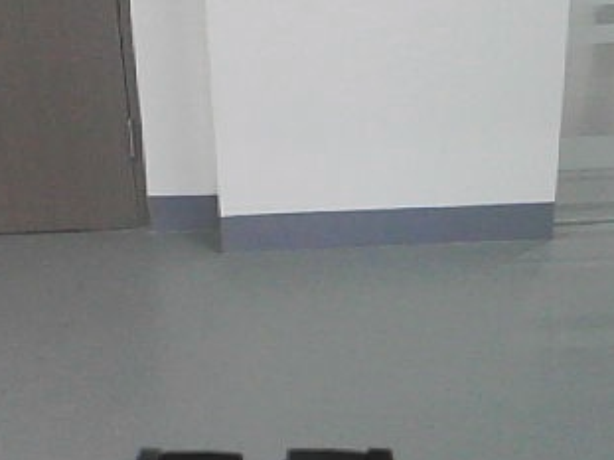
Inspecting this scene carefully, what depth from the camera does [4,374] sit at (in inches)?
81.44

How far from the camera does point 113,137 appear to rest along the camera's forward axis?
9.345 feet

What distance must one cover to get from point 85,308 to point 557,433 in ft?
3.898

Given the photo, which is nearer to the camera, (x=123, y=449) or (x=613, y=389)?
(x=123, y=449)

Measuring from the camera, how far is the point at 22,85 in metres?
2.795

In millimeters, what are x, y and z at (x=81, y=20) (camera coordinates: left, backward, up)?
(635, -2742, 589)

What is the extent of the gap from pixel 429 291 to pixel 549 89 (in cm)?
65.5

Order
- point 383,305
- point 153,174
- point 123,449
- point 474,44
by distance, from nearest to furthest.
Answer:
point 123,449, point 383,305, point 474,44, point 153,174

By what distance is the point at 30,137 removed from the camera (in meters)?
2.843

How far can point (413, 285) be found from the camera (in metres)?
2.461

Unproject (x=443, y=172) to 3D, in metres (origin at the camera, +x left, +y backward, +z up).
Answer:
(-0.370, -2.681, 0.156)

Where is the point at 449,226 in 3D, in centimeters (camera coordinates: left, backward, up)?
(-39.5, -273.2, 1.1)

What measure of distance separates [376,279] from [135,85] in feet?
3.010

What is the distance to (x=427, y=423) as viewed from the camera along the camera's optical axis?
1.830 metres

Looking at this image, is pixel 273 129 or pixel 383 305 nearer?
pixel 383 305

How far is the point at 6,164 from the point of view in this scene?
2868mm

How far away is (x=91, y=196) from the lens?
290.8 cm

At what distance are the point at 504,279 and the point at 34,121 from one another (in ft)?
4.635

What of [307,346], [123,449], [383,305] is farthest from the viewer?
[383,305]

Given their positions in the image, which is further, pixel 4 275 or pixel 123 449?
pixel 4 275

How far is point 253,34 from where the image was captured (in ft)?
8.347

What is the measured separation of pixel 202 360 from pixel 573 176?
1.269 m

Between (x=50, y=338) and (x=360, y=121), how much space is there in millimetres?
998
